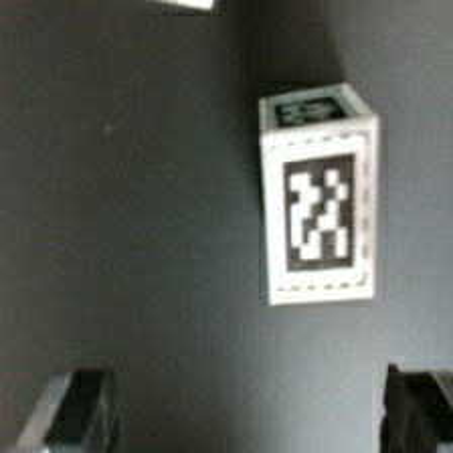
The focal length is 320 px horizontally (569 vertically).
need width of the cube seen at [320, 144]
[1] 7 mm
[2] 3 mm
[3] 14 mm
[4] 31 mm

[4]

